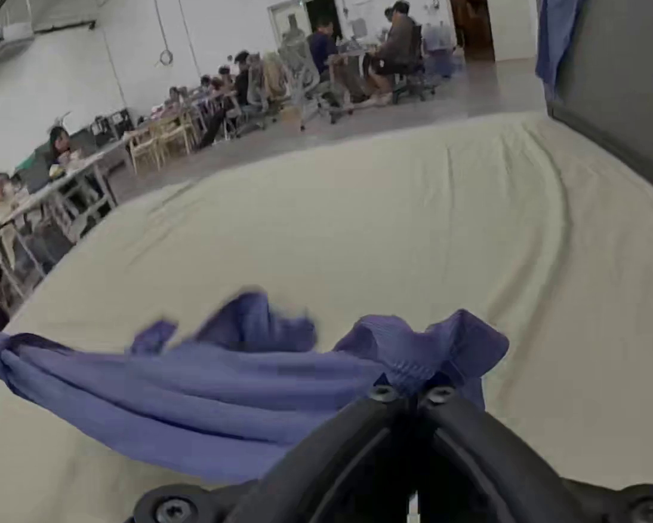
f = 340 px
point (461, 190) camera distance ... 67.1 centimeters
less depth (point (511, 50) vs point (347, 63)) ... point (347, 63)
viewer distance to point (488, 225) ... 54.4 centimeters
